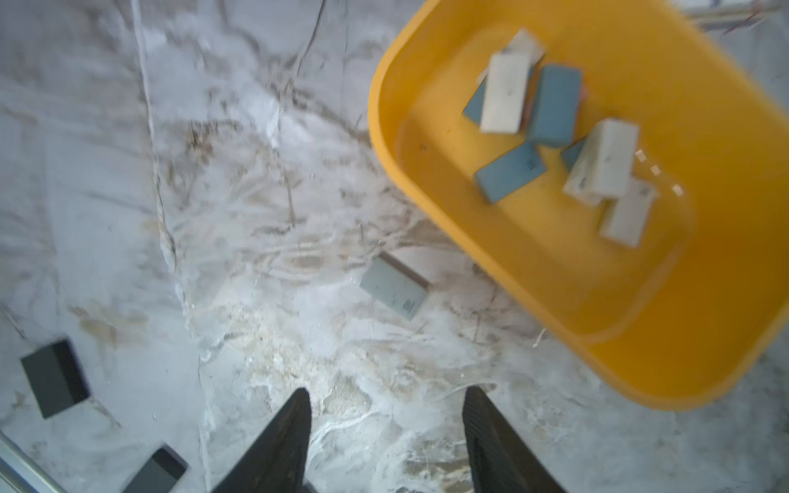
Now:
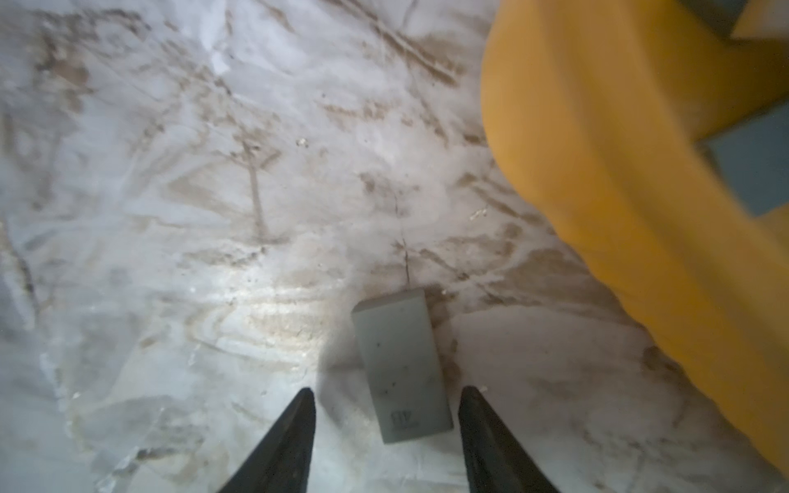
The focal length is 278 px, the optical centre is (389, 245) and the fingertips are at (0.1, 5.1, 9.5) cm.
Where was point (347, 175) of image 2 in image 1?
[333, 189]
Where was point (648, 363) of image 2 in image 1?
[475, 271]
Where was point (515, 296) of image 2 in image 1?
[412, 242]
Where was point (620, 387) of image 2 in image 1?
[464, 283]
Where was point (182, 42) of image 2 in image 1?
[257, 134]
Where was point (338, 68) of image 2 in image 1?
[328, 144]
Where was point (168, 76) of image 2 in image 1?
[250, 148]
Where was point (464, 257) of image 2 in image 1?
[387, 225]
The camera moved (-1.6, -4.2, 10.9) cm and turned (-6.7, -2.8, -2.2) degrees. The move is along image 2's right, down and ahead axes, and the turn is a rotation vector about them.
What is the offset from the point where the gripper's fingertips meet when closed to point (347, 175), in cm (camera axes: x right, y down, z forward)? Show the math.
Same point in image 1: (333, 189)
Lens distortion: small, but non-square pixels can throw off triangulation
Estimated depth ≈ 9.4 cm
Right of the camera ≈ -1.4 cm
Down from the camera ≈ -2.2 cm
From the fingertips = (right, down, depth) − fingertips = (-1.4, -2.2, 9.4) − (0.1, 5.1, 9.5) = (-1.5, -7.3, -0.1) cm
Would closing now pinch that exact spot? no
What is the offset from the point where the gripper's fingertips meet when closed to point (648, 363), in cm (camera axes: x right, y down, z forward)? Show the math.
Same point in image 1: (475, 271)
Lens distortion: small
Corrected for the turn = (475, 271) rotated by (6.7, 2.8, 2.2) degrees = (489, 242)
Shift in x = 489 − 648 = -159 px
Pixels from centre = 489 − 389 = 100 px
Depth = (focal length × move right − pixels from centre × move ahead) ÷ shift = (278 × (-1.6) − 100 × 10.9) ÷ (-159) = (-444.8 − 1090) ÷ (-159) = -1534.8 ÷ (-159) = 9.7 cm
Right of the camera ≈ 9.1 cm
Down from the camera ≈ 3.9 cm
From the fingertips = (right, down, depth) − fingertips = (9.1, 3.9, 9.7) − (0.1, 5.1, 9.5) = (9.0, -1.2, 0.2) cm
Would closing now pinch that exact spot? no
